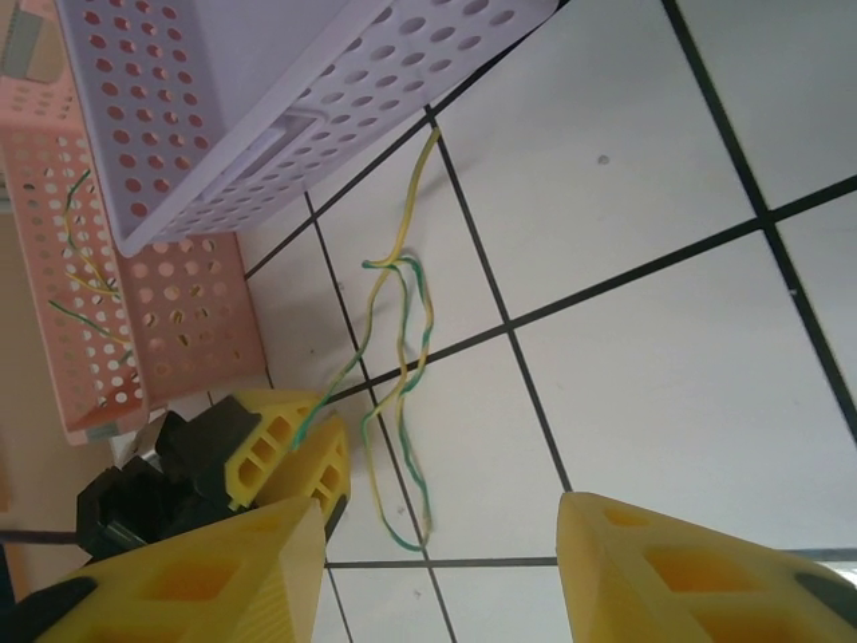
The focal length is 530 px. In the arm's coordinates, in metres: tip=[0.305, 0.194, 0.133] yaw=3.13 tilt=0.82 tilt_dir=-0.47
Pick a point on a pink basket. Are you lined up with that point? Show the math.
Pink basket: at (182, 315)
Spot straight below the gripper: (682, 390)
Offset right in the picture ~ -0.267 m
Offset up in the picture ~ 0.014 m
Picture right, in the arm's axes = (cos(yaw), sin(yaw)) = (cos(3.13), sin(3.13)) = (-1.000, 0.012)
Picture up, in the arm's axes = (-sin(yaw), cos(yaw)) = (-0.012, -1.000)
Move = offset right * picture right + offset up * picture up = -0.267 * (-1.000, 0.012) + 0.014 * (-0.012, -1.000) = (0.267, -0.017) m
Goal = tip + move = (0.305, 0.194) + (0.267, -0.017) = (0.572, 0.177) m
Length of the move = sqrt(0.267**2 + (-0.017)**2) = 0.268 m
Lined up (within 0.02 m)? 0.268 >= 0.02, so no
